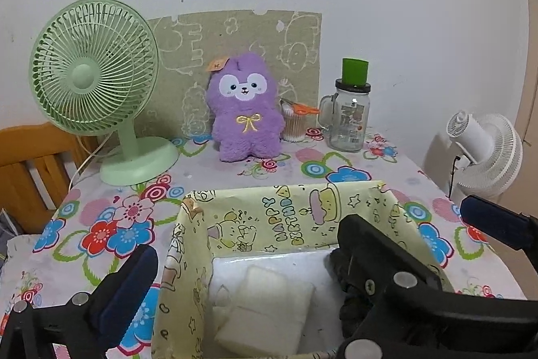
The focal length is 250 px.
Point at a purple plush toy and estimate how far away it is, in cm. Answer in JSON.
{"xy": [240, 95], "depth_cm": 43.7}
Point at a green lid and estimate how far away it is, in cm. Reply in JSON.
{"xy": [354, 70], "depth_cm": 40.7}
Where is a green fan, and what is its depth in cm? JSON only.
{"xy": [93, 65], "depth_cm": 25.2}
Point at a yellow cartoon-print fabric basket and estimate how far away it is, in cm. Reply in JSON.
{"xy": [272, 219], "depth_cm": 23.2}
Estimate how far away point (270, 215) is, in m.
0.230
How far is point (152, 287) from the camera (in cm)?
23.7
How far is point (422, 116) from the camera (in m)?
0.629
